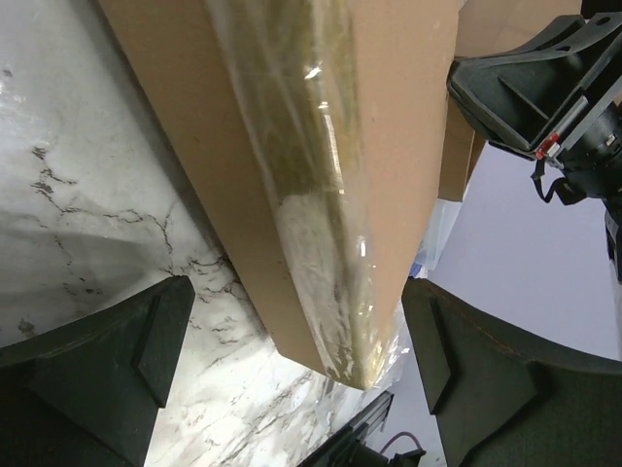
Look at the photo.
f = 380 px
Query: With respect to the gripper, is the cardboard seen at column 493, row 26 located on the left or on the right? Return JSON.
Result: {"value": "right"}
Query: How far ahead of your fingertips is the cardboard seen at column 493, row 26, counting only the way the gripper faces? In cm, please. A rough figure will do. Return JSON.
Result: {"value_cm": 38}
